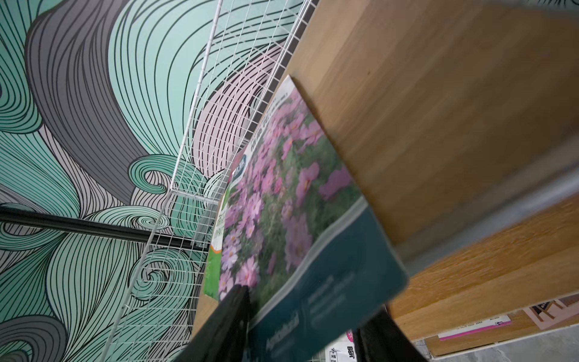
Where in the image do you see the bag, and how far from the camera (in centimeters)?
[282,203], 10.5 centimeters

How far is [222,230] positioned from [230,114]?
305mm

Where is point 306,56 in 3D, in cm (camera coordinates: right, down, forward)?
(0.9, -8.5, 15.1)

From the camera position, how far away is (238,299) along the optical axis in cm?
8.5

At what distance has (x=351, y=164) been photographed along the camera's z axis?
8.1cm

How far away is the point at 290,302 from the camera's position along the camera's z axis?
7.6 cm

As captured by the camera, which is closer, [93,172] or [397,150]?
[397,150]

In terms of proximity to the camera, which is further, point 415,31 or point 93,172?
point 93,172

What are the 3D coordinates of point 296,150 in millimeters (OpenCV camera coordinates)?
(1, -14, 110)

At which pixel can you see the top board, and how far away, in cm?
(438, 109), 5.3 cm

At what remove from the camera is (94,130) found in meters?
0.41

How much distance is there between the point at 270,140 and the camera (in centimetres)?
14.4

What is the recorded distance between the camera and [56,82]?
0.34m

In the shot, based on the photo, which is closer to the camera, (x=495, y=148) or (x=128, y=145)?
(x=495, y=148)

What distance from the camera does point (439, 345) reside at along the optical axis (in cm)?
34.7

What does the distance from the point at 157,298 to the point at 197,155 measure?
0.48 meters

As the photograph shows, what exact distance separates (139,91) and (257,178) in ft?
1.21

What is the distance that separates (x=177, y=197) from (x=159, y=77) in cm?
34.3

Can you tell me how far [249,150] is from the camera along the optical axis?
180 millimetres
